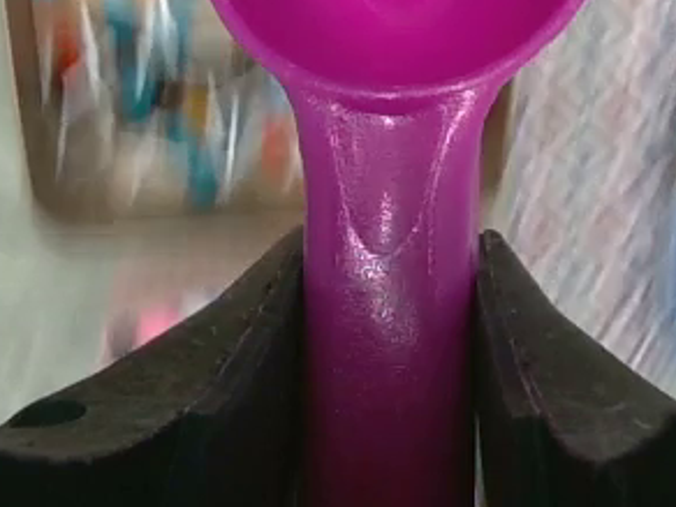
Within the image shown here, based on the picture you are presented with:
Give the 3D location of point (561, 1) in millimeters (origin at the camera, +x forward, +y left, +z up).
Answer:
(110, -28, 32)

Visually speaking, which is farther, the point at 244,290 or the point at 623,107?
the point at 623,107

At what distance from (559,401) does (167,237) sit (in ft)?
1.137

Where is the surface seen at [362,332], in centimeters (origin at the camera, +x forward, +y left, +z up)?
(11.3, -0.3, -0.9)

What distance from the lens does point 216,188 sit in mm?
393

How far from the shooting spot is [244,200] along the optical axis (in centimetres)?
39.4

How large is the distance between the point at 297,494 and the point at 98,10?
0.281 m

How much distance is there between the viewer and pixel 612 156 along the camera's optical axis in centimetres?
42.5

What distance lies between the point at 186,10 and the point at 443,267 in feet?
0.907

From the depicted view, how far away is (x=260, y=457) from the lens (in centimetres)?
9.3

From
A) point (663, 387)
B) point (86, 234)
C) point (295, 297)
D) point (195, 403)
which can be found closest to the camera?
point (195, 403)

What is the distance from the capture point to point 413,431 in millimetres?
115

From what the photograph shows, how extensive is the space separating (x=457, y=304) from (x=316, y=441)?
25 millimetres

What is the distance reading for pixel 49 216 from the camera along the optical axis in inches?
15.91

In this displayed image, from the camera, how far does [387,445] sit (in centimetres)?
11.5

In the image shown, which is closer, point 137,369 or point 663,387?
point 137,369

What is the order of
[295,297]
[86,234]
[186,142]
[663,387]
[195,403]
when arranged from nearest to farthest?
[195,403]
[295,297]
[186,142]
[86,234]
[663,387]

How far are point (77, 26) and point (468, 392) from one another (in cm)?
28.6

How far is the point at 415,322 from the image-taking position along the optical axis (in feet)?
0.368

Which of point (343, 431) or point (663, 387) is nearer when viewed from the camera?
point (343, 431)

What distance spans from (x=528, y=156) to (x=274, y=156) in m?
0.120

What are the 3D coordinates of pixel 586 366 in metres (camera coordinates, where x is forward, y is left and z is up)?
(0.089, -0.024, -0.011)

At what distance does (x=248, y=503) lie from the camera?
89 millimetres
